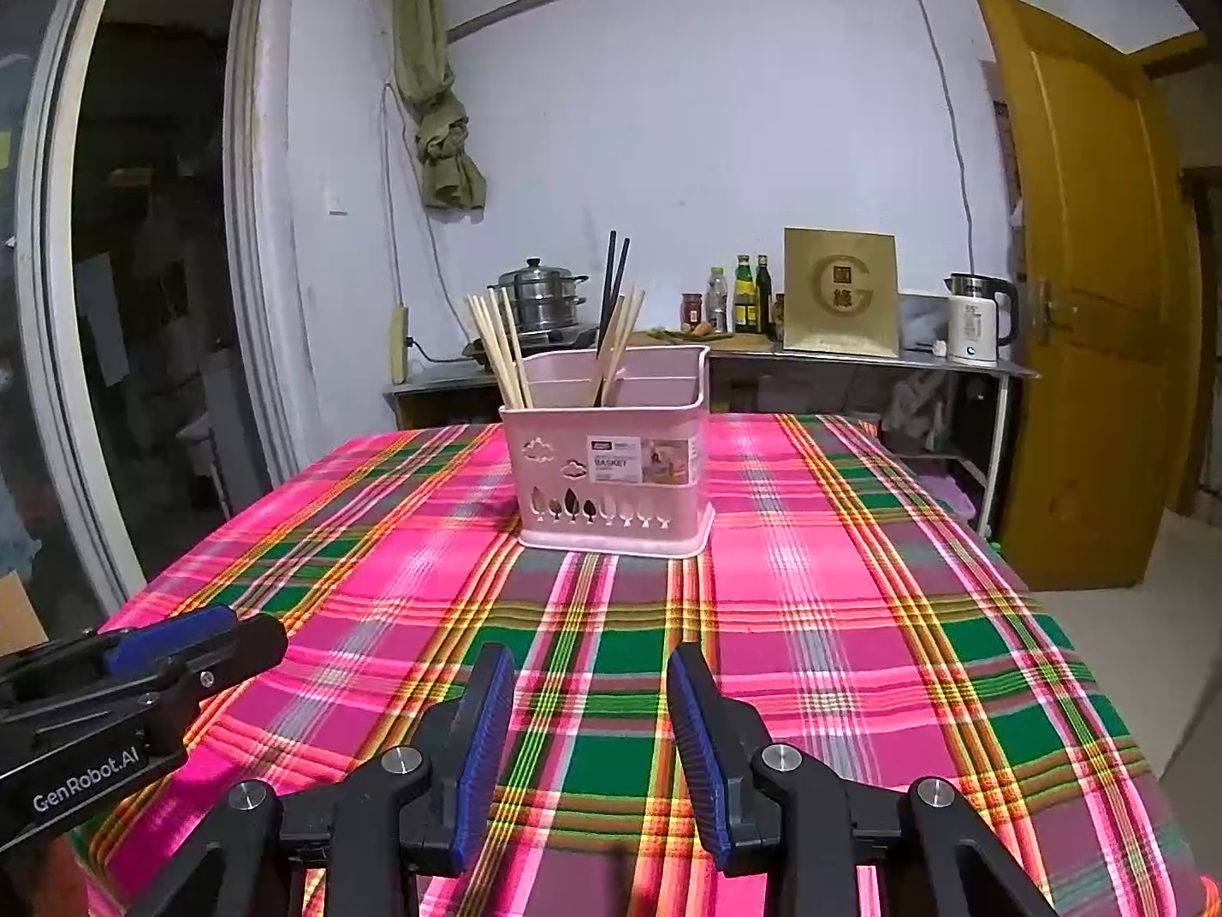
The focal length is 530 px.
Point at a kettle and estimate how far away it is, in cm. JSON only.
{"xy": [972, 332], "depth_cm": 98.4}
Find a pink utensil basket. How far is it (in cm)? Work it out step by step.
Location: (615, 479)
Edges: (511, 458), (706, 450)
Apparent size = √((706 - 511)² + (458 - 450)²) = 195 px
Real size ≈ 14.2 cm
Distance = focal length · real size / apparent size = 530 · 14.2 / 195 = 38.6 cm
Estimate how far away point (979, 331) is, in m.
0.97
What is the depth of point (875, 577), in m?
0.32
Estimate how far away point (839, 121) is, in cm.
115.7
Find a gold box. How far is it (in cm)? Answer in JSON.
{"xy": [839, 274], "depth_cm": 104.0}
